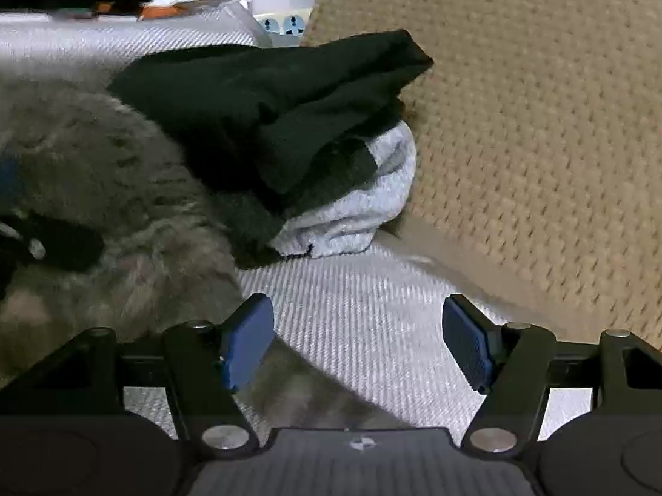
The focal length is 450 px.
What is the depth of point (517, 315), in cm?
35.0
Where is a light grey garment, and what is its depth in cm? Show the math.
Position in the image: (342, 226)
Endpoints: (306, 255), (415, 147)
Span in the image = √((415 − 306)² + (255 − 147)²) = 153 px
True span ≈ 14.5 cm
Depth = focal length × true span ÷ span in the image = 450 × 14.5 ÷ 153 = 42.6 cm
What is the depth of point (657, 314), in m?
0.303
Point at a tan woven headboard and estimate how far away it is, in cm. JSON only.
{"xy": [625, 117], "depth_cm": 33.6}
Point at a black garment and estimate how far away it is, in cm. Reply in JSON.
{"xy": [274, 128], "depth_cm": 29.9}
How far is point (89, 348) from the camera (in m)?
0.072
